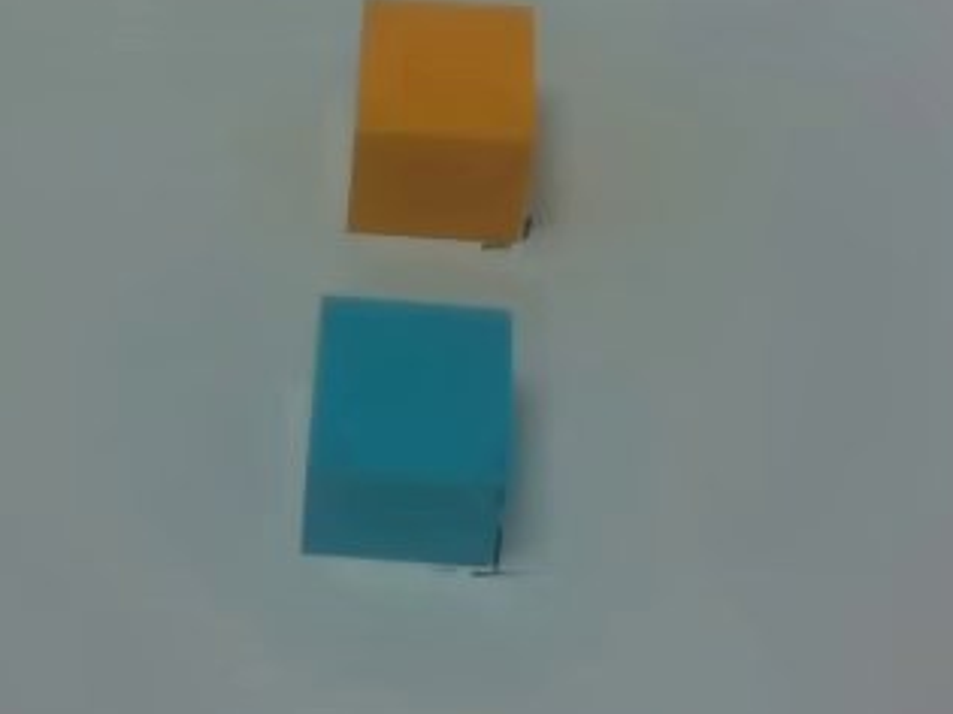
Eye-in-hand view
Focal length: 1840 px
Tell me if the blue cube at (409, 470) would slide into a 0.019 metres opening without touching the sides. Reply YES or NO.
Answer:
NO
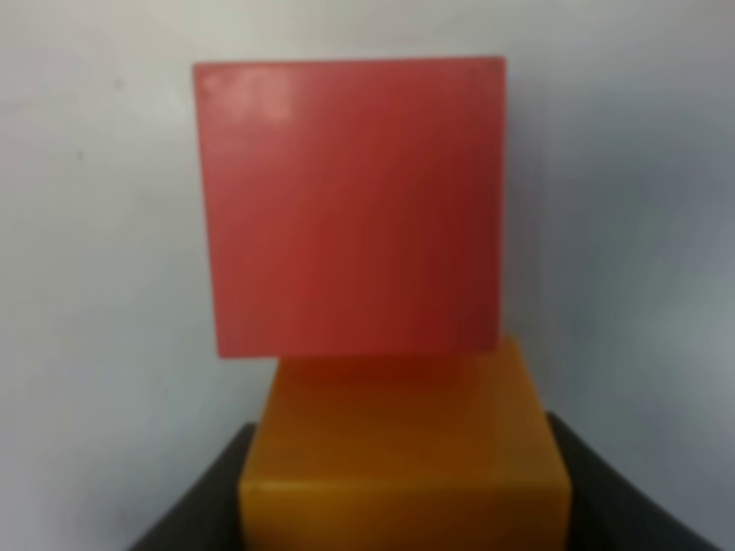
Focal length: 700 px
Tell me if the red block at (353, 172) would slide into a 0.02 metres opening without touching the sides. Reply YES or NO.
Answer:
NO
